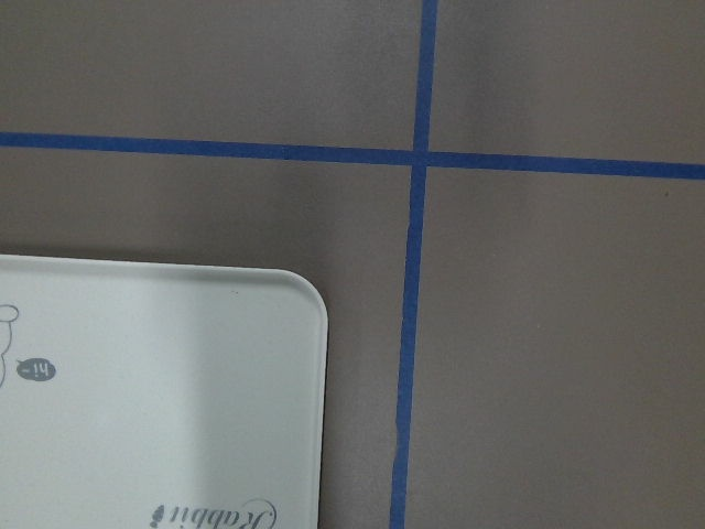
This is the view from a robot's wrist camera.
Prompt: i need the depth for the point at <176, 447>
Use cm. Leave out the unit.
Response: 34.9

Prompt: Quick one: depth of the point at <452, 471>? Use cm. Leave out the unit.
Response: 34.7

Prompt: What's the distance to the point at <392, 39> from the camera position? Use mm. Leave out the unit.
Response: 342

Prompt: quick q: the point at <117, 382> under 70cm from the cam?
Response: yes

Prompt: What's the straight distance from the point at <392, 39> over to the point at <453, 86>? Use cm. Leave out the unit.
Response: 5.2

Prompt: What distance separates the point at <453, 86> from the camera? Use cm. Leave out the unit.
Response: 34.1

